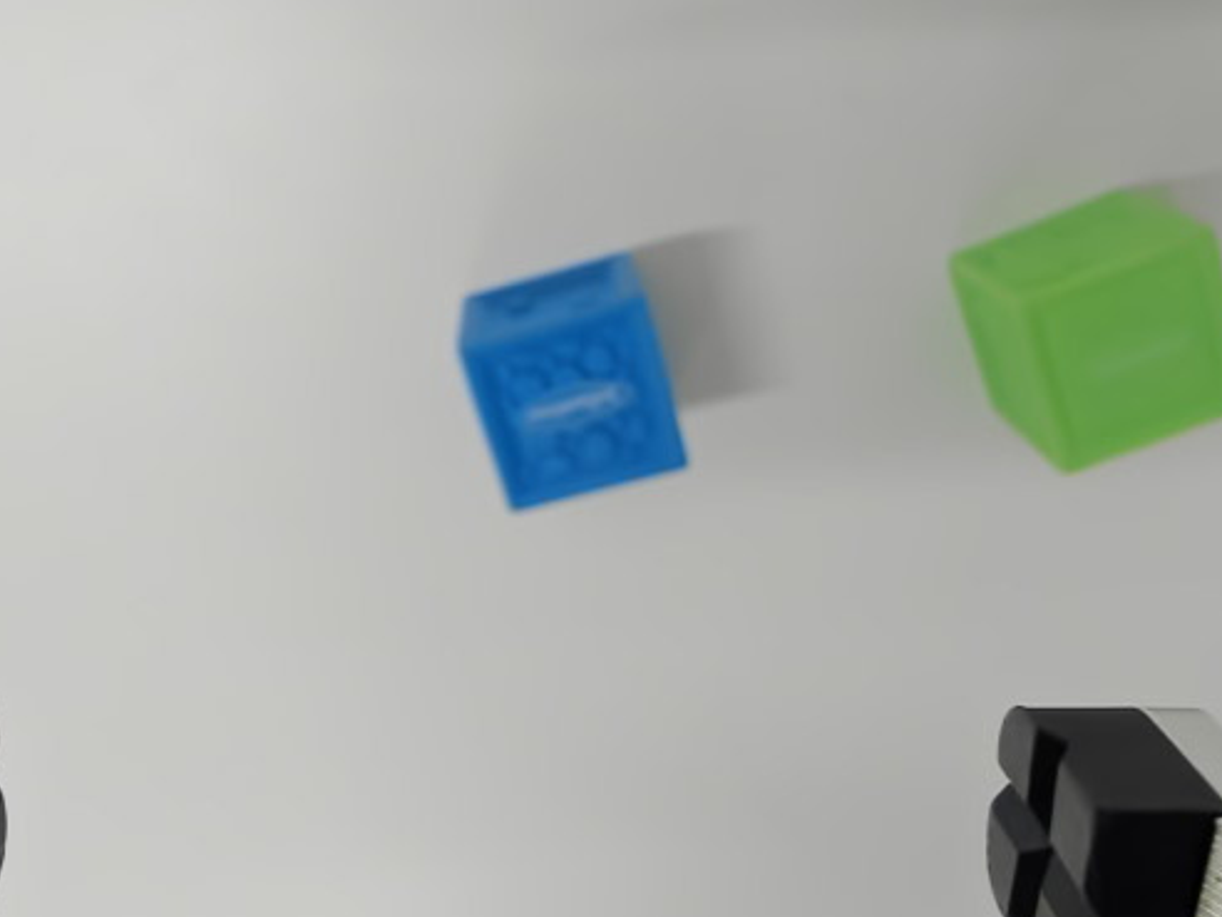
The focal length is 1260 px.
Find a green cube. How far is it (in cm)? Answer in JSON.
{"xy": [1099, 329], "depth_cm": 33.9}
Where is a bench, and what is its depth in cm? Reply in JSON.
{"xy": [108, 175], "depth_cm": 38.1}
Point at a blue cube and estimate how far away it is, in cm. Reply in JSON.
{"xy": [572, 388], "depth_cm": 35.0}
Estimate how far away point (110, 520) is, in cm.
41.9
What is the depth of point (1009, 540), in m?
0.418
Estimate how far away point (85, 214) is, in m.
0.385
